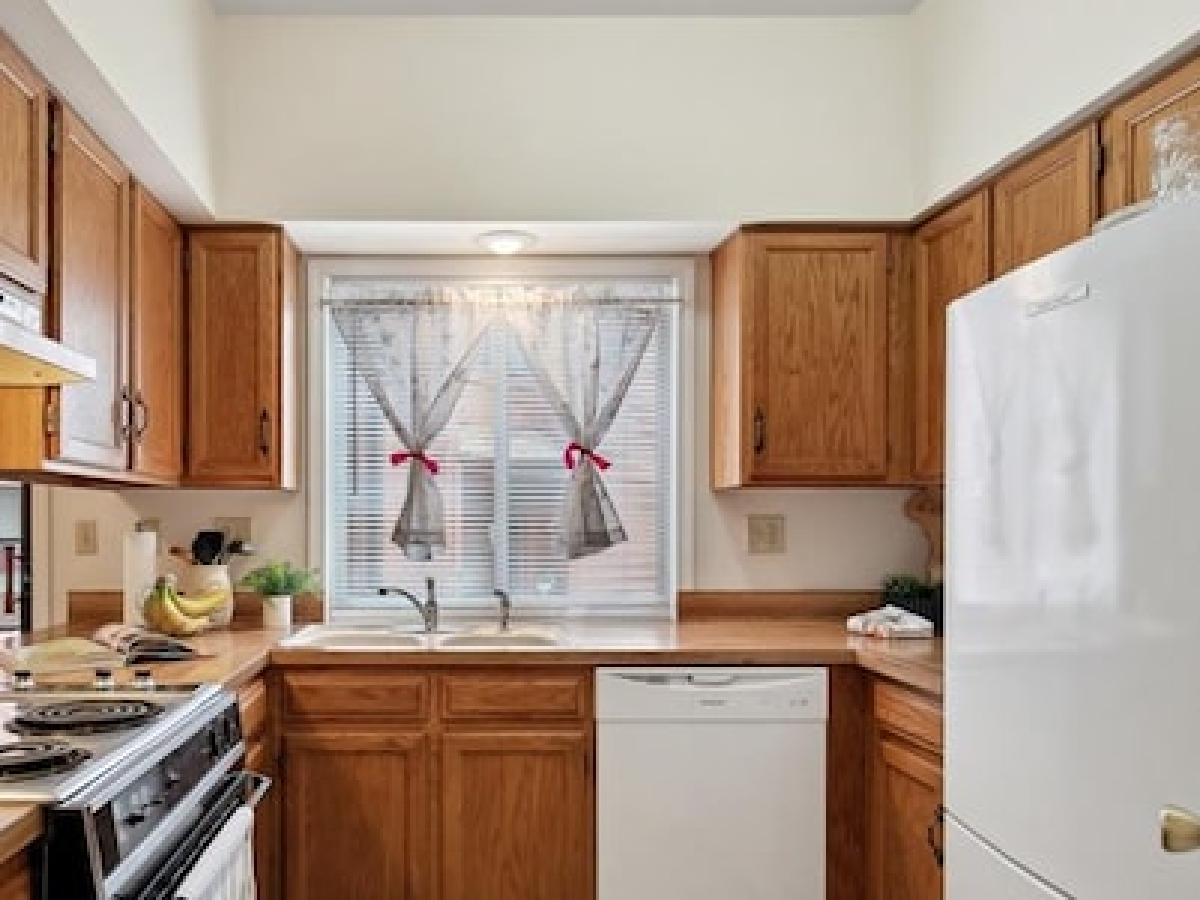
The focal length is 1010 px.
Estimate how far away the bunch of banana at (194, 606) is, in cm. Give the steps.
Opposite edges: (144, 602), (231, 615)
Physical span ≈ 24.3 cm
Span in pixels = √((231 - 144)² + (615 - 602)²) = 88 px
Distance = focal length × physical span / span in pixels = 1010 × 24.3 / 88 = 278.9 cm
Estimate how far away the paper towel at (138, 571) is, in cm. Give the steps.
Opposite edges: (140, 528), (137, 626)
Physical span ≈ 27.8 cm
Span in pixels = √((140 - 137)² + (626 - 528)²) = 98 px
Distance = focal length × physical span / span in pixels = 1010 × 27.8 / 98 = 286.5 cm
